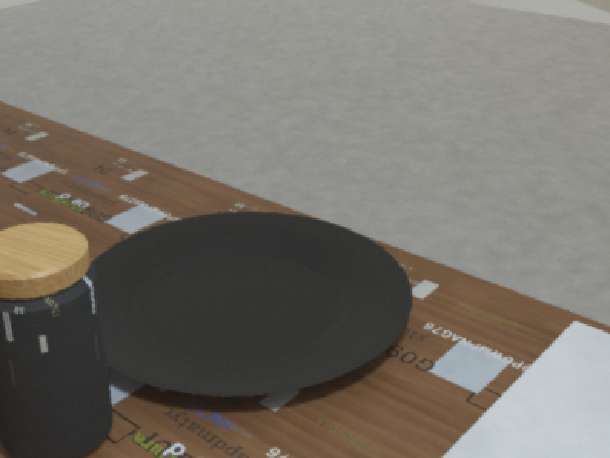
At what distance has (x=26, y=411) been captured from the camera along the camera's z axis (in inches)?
18.41

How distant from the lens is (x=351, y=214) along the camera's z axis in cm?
271.2

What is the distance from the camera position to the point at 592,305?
226.0cm

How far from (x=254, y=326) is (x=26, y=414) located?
0.19 metres

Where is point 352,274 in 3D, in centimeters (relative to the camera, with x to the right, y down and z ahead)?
(3.6, 3.5, 66.3)

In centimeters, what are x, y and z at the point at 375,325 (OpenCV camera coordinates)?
(4.8, 6.6, 59.7)

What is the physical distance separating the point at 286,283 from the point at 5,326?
26.1 centimetres

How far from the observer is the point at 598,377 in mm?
502

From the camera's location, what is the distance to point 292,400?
546 mm

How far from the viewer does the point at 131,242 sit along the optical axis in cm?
69.3

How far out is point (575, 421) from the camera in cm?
46.9

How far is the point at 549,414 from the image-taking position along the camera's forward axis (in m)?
0.47
